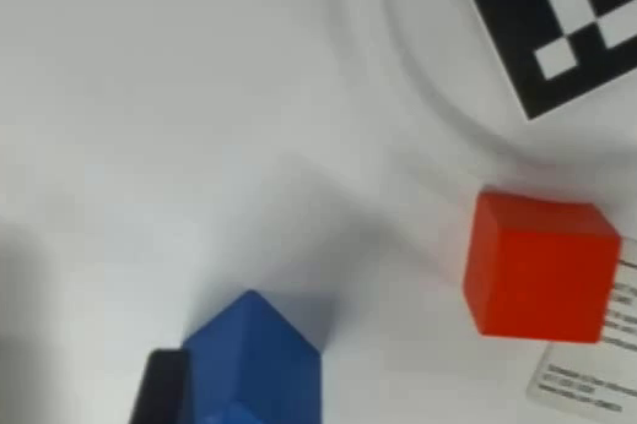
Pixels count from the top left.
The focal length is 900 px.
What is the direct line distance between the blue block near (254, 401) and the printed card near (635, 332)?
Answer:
Estimated: 11.4cm.
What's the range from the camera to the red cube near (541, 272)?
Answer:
About 21.3cm.
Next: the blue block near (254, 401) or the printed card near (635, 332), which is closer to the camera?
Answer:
Should be the blue block.
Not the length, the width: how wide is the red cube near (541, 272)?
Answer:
Around 3.6cm, I'd say.
